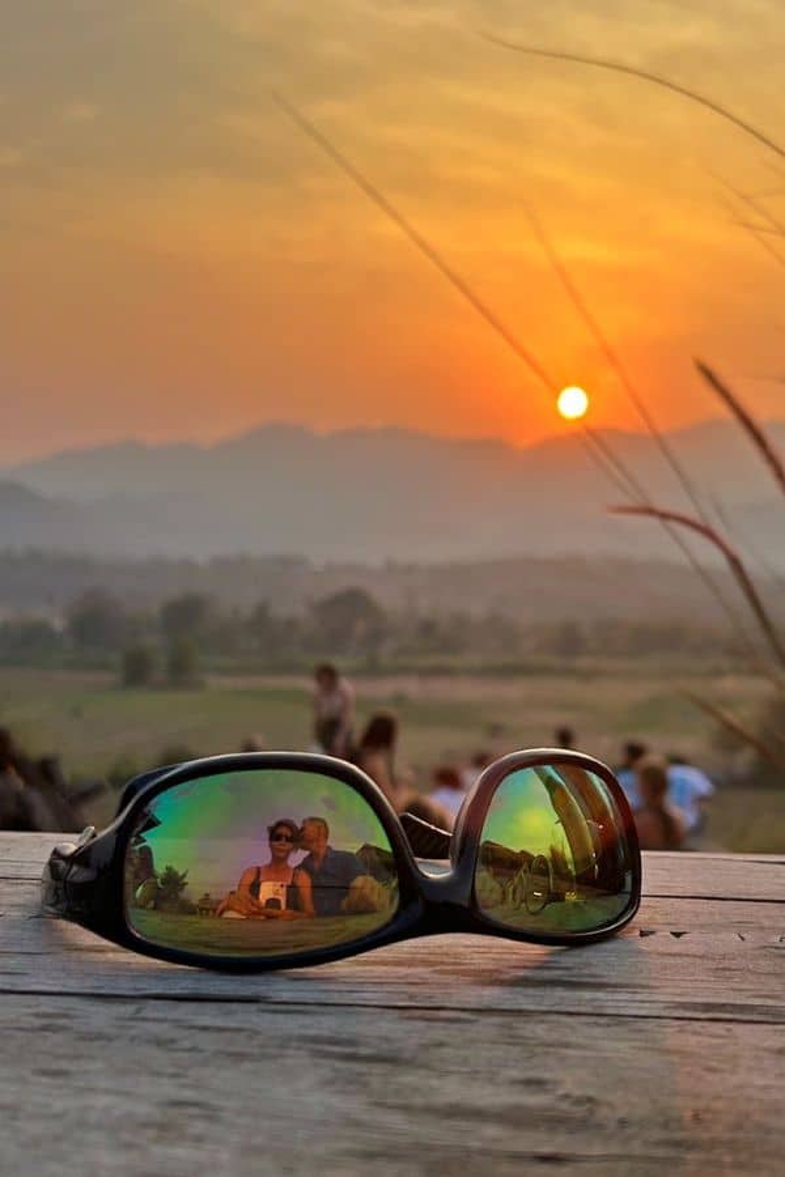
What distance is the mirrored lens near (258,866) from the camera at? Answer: About 18.5 in
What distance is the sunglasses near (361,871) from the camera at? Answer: About 18.5 in
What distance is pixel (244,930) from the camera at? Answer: About 18.3 in
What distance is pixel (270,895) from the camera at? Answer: About 18.4 in
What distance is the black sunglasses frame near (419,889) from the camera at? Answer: About 18.6 in
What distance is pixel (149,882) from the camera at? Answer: About 18.5 in
